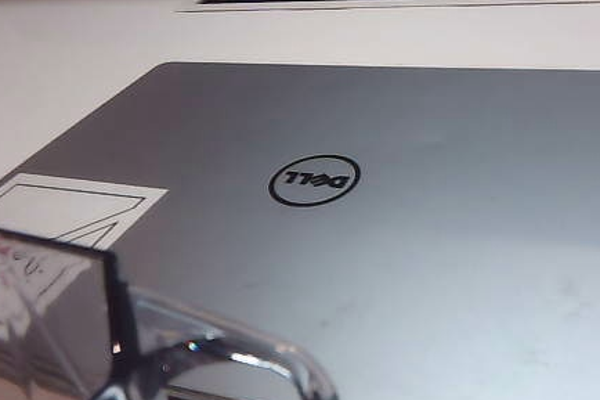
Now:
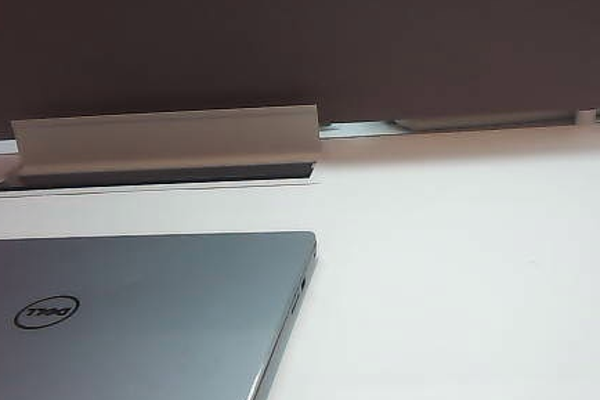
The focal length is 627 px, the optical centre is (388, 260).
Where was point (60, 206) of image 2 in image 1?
[296, 25]
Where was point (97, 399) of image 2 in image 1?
[430, 361]
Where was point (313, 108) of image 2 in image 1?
out of view
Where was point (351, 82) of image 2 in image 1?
out of view
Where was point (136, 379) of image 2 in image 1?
[490, 331]
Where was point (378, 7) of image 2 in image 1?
out of view
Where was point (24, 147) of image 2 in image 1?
out of view
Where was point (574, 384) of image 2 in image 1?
out of view
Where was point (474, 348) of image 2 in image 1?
out of view
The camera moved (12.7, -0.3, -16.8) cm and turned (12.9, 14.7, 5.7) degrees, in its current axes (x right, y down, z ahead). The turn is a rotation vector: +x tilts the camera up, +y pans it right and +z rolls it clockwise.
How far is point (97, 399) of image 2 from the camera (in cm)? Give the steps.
Match in image 1: (430, 361)
Lens distortion: small
Without the rotation = (430, 361) rotated by (-12.9, -14.7, -5.7) degrees = (283, 520)
Shift in x = 283 − 97 = 186 px
Pixels from centre = 283 − 388 = -105 px
Depth = (focal length × move right − pixels from centre × move ahead) / shift = (627 × 12.7 − (-105) × (-16.8)) / 186 = (7962.9 − 1764) / 186 = 6198.9 / 186 = 33.3 cm
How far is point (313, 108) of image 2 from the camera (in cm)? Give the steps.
Match in image 1: out of view, so can't triangulate
Depth ≈ 72.7 cm
